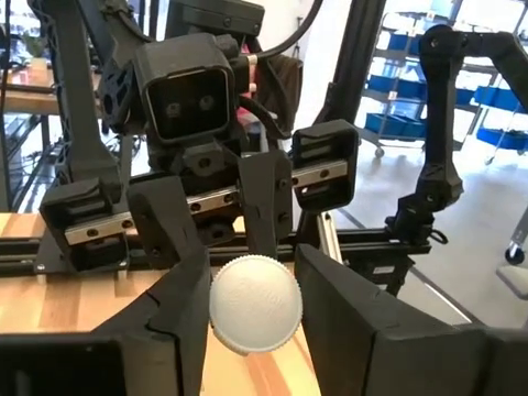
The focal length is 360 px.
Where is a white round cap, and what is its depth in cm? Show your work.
Pixel: (255, 295)
Edge pixels: (250, 255), (260, 351)
Size in the image = sqrt((260 - 250)^2 + (351 - 255)^2) = 97 px
True size: about 2.4 cm
Depth = focal length * true size / size in the image = 360 * 2.4 / 97 = 8.9 cm
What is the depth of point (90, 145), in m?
0.449
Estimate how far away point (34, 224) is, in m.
0.609
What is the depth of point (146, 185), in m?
0.181
